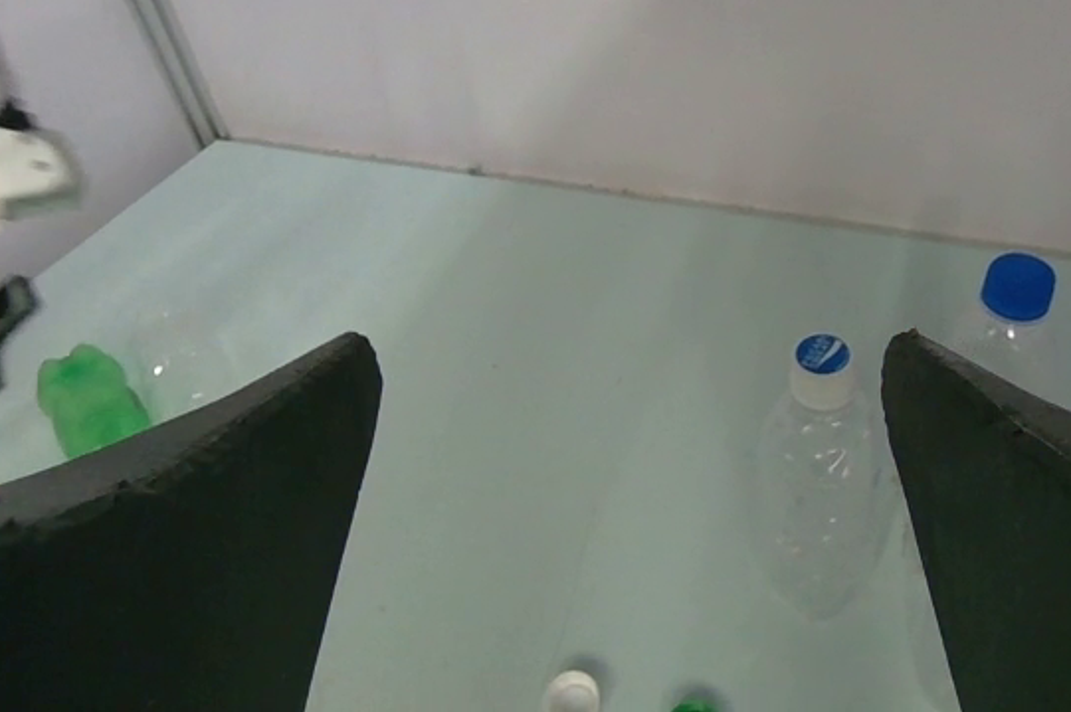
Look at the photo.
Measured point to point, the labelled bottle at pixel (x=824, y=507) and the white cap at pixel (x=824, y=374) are 0.089 metres apart.
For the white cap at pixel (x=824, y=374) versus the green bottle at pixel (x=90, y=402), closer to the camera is the white cap.
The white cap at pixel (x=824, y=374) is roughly 0.028 metres across.
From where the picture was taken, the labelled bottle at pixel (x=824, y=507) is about 0.427 metres away.
